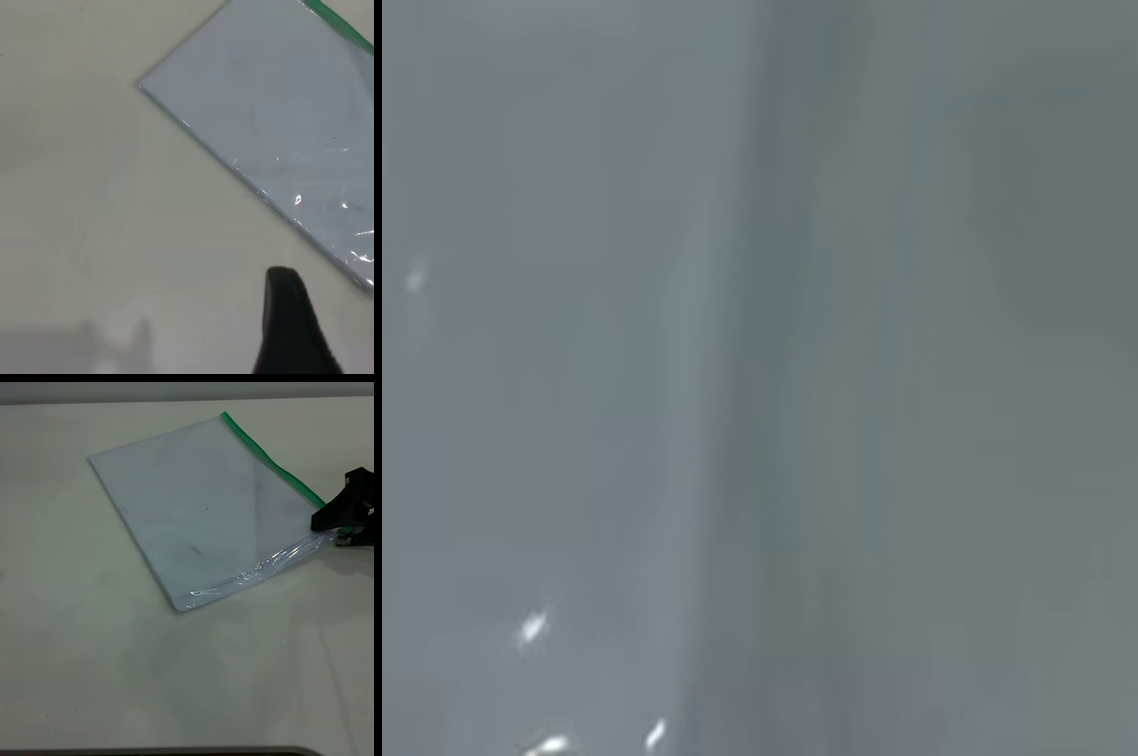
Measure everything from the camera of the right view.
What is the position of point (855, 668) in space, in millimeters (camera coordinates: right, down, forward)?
(7, 22, 176)

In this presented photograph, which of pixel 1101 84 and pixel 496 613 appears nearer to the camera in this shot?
pixel 1101 84

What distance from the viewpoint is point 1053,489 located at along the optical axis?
164 millimetres

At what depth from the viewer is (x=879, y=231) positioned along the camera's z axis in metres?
0.174

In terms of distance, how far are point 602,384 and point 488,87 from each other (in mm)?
28

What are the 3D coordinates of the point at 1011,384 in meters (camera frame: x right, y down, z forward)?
(0.018, 0.000, 0.166)

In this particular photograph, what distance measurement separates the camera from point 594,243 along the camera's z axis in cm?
19.3

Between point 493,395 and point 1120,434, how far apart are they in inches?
2.47

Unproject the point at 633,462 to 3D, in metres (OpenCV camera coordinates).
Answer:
(-0.010, 0.007, 0.191)

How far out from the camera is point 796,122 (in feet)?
0.585

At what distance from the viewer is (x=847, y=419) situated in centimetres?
17.6

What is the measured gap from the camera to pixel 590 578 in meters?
0.194

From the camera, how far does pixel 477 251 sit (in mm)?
203

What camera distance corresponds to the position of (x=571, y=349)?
19.5cm

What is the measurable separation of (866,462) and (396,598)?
0.184 ft

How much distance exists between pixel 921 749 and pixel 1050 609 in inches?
0.62

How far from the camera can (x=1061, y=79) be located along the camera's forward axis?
0.534 feet

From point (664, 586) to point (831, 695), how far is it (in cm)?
1.9
